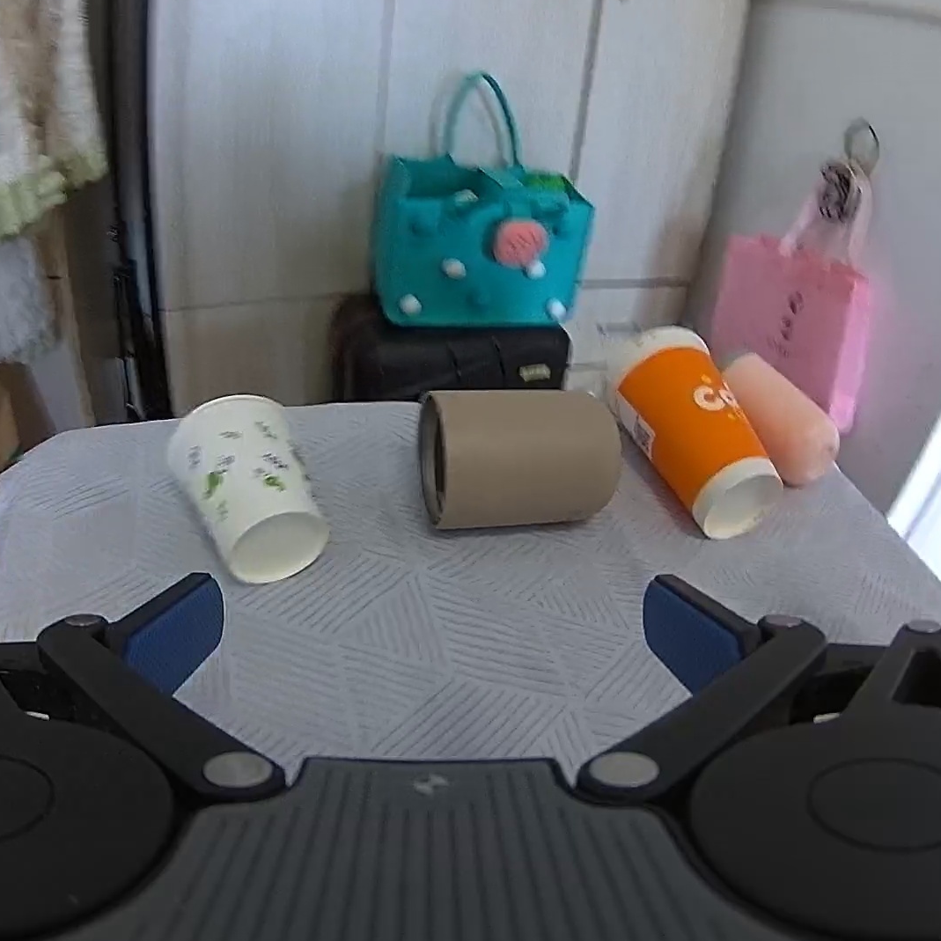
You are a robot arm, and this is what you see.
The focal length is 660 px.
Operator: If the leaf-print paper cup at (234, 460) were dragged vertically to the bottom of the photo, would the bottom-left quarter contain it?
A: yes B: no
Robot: A
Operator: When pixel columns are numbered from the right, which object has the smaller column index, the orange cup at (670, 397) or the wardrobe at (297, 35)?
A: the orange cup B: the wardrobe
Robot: A
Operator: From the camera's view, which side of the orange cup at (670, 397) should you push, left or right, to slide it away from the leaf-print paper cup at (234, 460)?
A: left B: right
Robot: A
